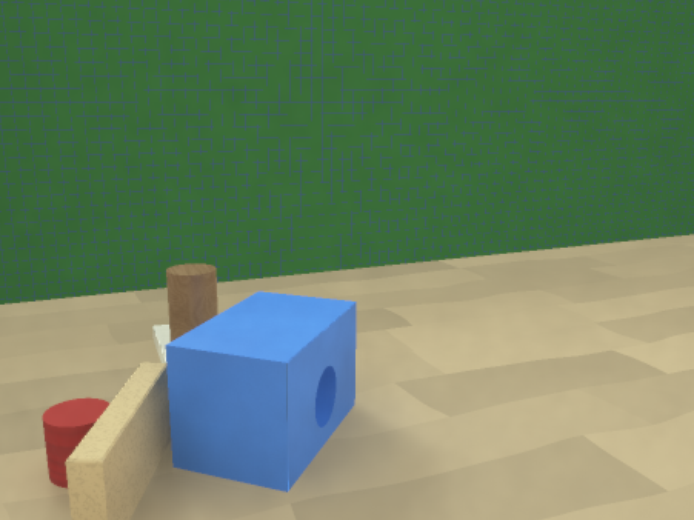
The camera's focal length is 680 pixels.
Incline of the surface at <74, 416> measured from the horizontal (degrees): 0°
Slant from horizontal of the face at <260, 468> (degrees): 90°
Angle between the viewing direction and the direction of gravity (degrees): 77°
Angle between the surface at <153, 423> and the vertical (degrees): 0°
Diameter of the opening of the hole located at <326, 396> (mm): 30 mm
